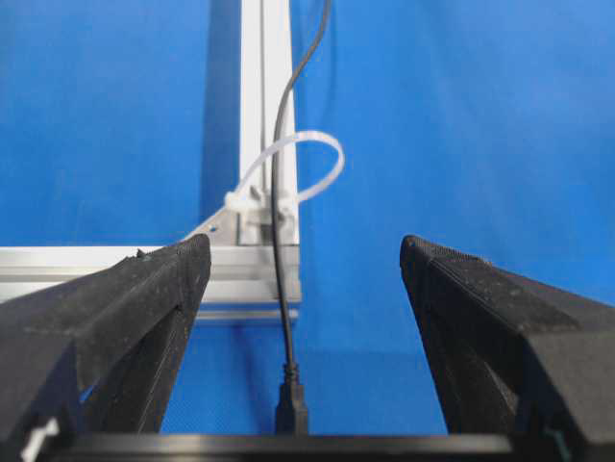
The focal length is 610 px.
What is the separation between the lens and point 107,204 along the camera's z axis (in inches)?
12.91

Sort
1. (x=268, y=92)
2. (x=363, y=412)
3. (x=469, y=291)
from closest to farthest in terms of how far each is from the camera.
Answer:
(x=469, y=291)
(x=363, y=412)
(x=268, y=92)

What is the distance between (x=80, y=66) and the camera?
0.38m

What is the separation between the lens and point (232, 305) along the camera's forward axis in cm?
27.6

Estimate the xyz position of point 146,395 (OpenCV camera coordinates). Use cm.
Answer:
(-2.9, 3.2, 11.8)

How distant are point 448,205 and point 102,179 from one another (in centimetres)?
19.4

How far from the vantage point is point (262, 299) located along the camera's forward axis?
10.84 inches

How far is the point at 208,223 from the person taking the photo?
0.977ft

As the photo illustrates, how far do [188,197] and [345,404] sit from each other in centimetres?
13.8

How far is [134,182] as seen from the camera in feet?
1.10

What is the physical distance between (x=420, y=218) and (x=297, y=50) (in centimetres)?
14.5

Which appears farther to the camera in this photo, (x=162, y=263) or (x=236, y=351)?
(x=236, y=351)

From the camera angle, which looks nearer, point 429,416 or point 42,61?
point 429,416

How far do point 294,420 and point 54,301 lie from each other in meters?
0.17

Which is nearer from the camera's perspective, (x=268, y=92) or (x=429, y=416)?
(x=429, y=416)

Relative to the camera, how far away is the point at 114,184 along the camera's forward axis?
335 millimetres

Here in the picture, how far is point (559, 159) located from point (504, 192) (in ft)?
0.16

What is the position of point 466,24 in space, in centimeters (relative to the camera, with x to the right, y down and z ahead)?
(12.0, -14.4, 43.3)

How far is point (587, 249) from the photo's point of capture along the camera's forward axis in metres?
0.34

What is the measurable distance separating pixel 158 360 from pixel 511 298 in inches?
2.76

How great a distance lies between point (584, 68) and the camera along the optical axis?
42.0 cm

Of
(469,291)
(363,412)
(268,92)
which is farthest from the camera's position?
(268,92)

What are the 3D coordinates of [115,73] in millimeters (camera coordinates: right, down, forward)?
(-112, -95, 378)
